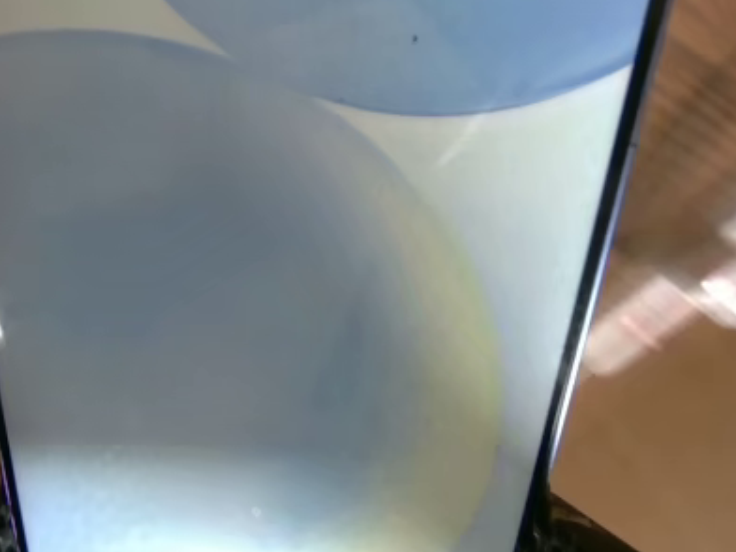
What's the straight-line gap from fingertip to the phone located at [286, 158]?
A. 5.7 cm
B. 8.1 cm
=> A
